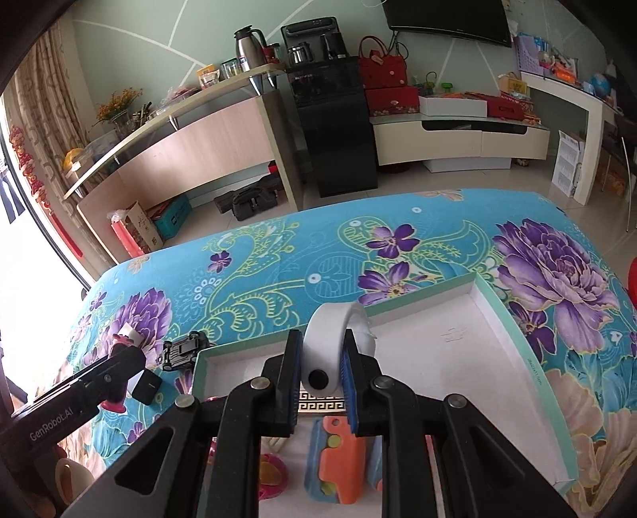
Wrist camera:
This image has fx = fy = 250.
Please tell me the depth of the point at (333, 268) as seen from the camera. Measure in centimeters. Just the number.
28.9
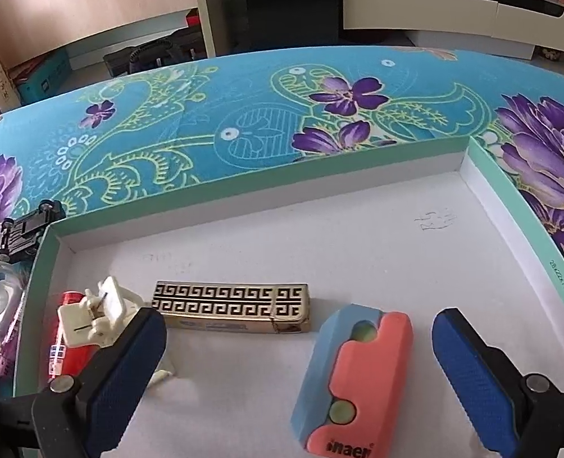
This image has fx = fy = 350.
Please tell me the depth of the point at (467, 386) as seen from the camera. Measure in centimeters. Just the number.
8.0
